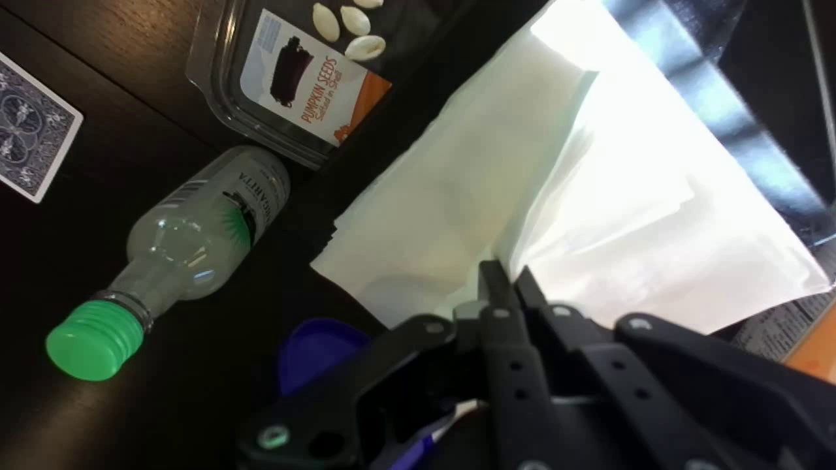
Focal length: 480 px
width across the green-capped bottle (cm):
4.2
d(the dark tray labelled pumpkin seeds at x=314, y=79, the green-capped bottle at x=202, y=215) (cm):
10.2
